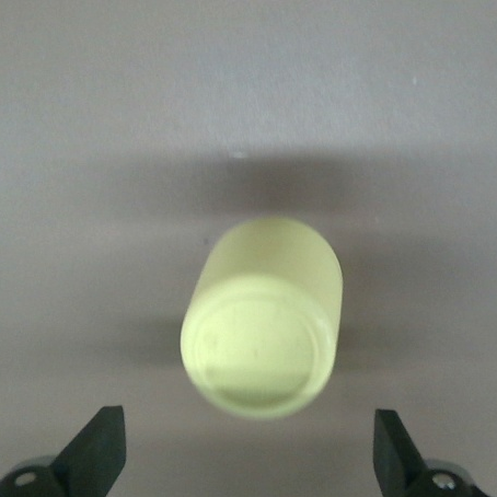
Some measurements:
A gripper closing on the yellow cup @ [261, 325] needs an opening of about 5.5 centimeters.
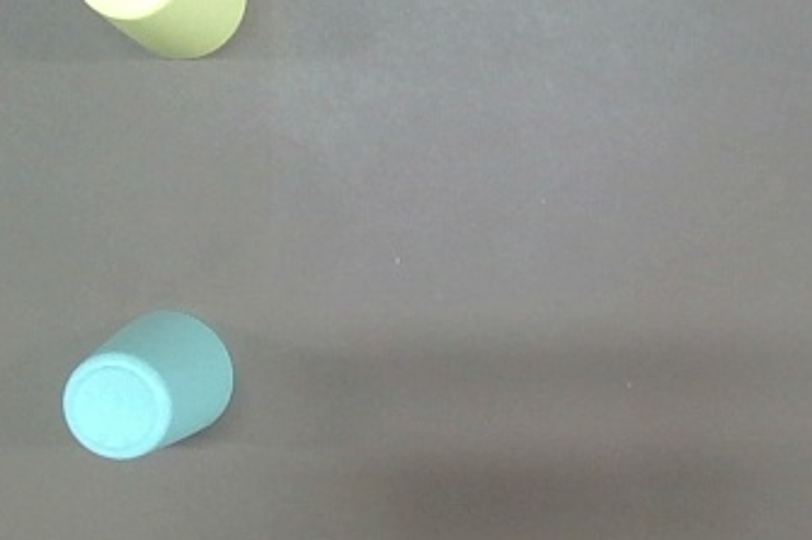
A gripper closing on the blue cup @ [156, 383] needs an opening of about 6.8 centimeters.
